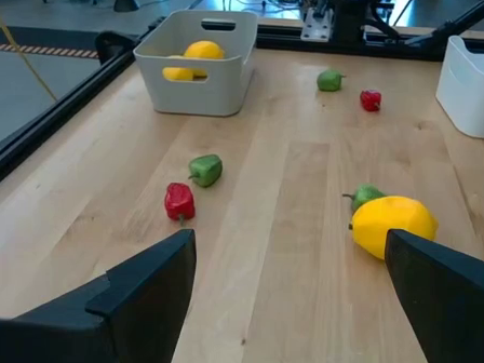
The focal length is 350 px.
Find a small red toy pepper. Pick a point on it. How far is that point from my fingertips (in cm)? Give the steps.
Where the fingertips would meet: pixel (292, 252), depth: about 11.0 cm
Small red toy pepper: pixel (178, 202), depth: about 32.6 cm
Ahead = object depth - fingertip depth = 32.6 - 11.0 = 21.6 cm
Right of the fingertips: about -8.6 cm
Down from the fingertips: about -0.8 cm
Total distance = sqrt(ahead^2 + right^2 + down^2) = sqrt(21.6^2 + (-8.6)^2 + (-0.8)^2) = 23.3 cm
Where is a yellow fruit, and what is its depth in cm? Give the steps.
Location: (388, 213)
Opposite edges: (353, 239), (427, 210)
Span in the image = sqrt((427 - 353)^2 + (239 - 210)^2) = 79 px
True span: about 6.3 cm
Depth = focal length * true span / span in the image = 350 * 6.3 / 79 = 27.9 cm
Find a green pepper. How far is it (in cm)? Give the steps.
Location: (207, 164)
Opposite edges: (189, 170), (222, 170)
Span in the image = 222 - 189 = 33 px
True span: about 3.4 cm
Depth = focal length * true span / span in the image = 350 * 3.4 / 33 = 36.1 cm
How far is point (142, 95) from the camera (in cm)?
52.5
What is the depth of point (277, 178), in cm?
38.3
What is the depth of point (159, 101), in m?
0.47
